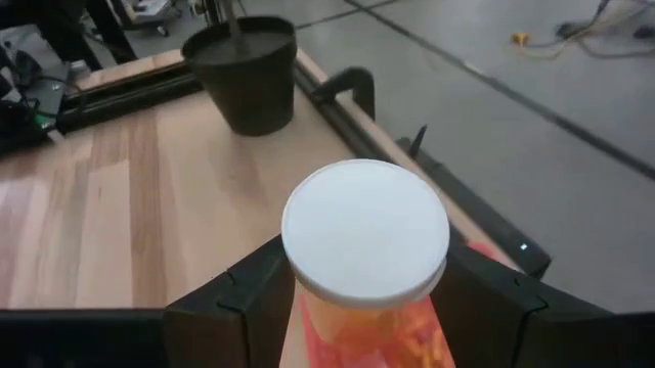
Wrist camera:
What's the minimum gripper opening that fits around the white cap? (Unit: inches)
Looks like 1.7 inches.

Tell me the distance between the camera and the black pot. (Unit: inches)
Around 12.7 inches.

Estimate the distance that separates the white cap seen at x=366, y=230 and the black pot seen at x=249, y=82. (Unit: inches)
Close to 10.8 inches.

